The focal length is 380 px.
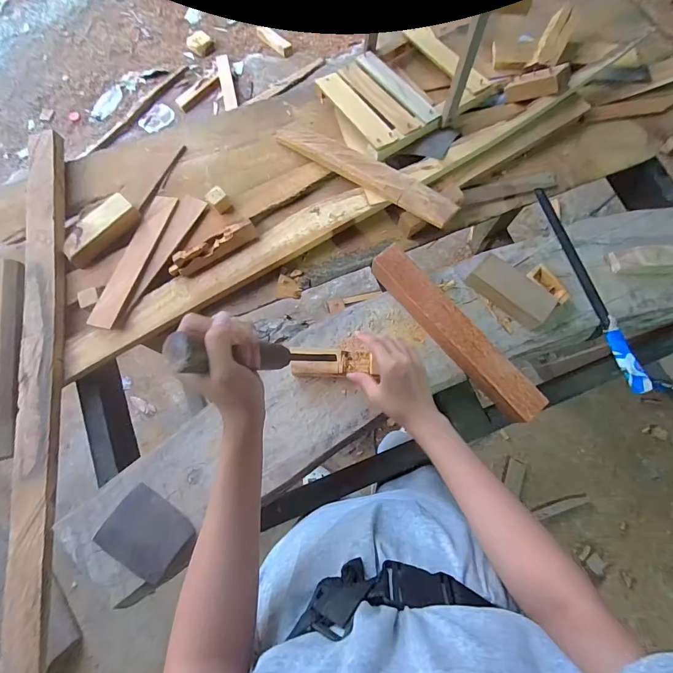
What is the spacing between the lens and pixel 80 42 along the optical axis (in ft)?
5.682

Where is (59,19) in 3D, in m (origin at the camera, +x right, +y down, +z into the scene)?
(-1.296, -1.482, 1.773)

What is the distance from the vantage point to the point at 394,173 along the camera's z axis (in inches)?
24.24

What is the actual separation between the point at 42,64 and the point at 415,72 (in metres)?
1.941

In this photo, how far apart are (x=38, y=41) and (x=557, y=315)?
2.471 metres

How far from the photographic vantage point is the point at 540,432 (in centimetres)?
120.6

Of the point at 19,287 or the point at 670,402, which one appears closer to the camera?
the point at 19,287

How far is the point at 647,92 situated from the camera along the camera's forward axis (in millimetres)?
709

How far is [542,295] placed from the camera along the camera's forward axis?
52.5 cm

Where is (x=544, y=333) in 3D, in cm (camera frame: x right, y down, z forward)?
(29.7, -0.5, 54.0)

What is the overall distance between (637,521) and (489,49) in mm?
1362

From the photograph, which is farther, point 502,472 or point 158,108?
point 158,108

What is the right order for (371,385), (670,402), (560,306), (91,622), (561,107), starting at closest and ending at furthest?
1. (371,385)
2. (560,306)
3. (561,107)
4. (91,622)
5. (670,402)

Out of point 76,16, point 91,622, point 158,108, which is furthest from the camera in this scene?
point 76,16

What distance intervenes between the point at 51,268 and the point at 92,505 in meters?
0.390

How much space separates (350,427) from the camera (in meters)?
0.514

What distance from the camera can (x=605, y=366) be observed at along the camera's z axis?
618 millimetres

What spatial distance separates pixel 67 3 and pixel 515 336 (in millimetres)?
2512

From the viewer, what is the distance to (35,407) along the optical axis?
1.818 ft

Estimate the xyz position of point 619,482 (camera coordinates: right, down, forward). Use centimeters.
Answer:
(88.3, 45.6, 118.3)

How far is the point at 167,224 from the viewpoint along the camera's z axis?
65.7cm

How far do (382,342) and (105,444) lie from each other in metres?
0.468

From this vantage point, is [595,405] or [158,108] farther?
[158,108]
